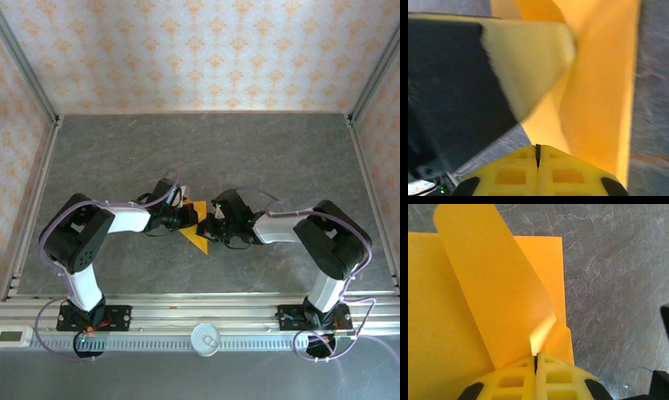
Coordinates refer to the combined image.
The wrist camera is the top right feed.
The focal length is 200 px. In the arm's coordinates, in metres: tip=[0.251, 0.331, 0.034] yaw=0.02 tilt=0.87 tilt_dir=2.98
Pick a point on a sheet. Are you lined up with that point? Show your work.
Sheet: pixel (603, 63)
Spot straight below the gripper: (564, 141)
Error right in the picture: about 0.018 m
Error up in the picture: about 0.046 m
Picture right, in the arm's axes = (cos(yaw), sin(yaw)) = (cos(0.02), sin(0.02)) = (1.000, 0.020)
Picture up, in the arm's axes = (-sin(yaw), cos(yaw)) = (-0.020, 1.000)
Move = error right * picture right + error up * picture up = 0.018 * (1.000, 0.020) + 0.046 * (-0.020, 1.000) = (0.017, 0.046) m
New position = tip + move = (0.251, 0.331) + (0.017, 0.046) = (0.268, 0.377) m
Distance to move = sqrt(0.017^2 + 0.046^2) = 0.049 m
Lined up (within 0.02 m)? 0.049 >= 0.02, so no
